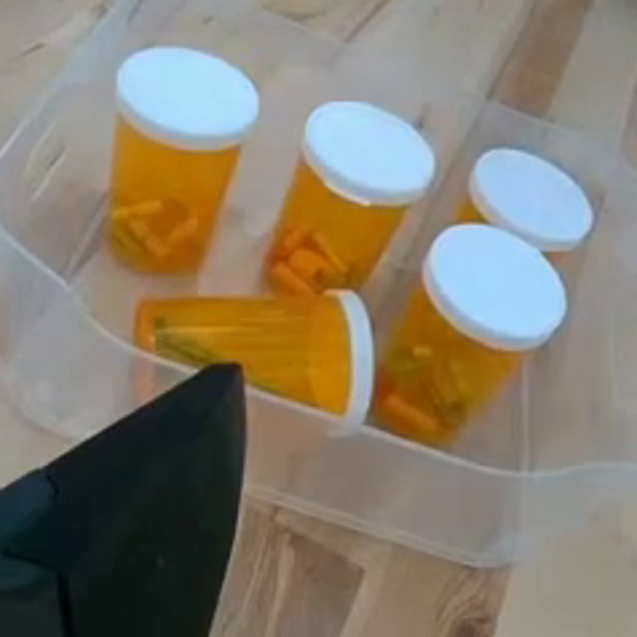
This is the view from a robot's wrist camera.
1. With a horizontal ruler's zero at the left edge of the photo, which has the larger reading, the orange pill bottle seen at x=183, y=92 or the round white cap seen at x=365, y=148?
The round white cap
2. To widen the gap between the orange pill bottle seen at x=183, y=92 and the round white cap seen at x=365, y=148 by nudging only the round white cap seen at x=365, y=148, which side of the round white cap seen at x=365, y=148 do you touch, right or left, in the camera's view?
Left
